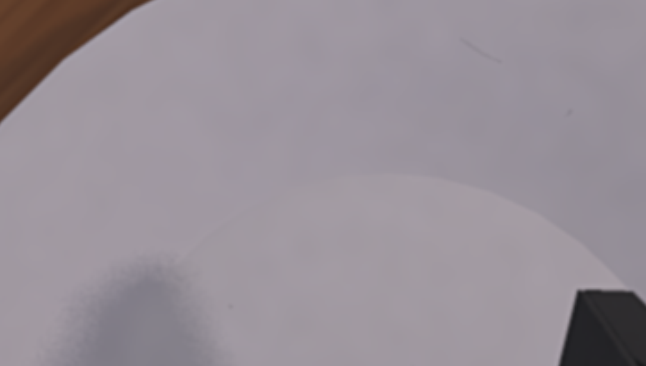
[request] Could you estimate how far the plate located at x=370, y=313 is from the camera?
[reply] 8.6 inches
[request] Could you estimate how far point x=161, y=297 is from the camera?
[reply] 8.8 inches
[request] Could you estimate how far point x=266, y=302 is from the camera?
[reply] 8.7 inches
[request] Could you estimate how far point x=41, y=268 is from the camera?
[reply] 8.5 inches
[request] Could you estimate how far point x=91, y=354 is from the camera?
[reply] 8.7 inches
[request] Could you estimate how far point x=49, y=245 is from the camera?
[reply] 8.5 inches
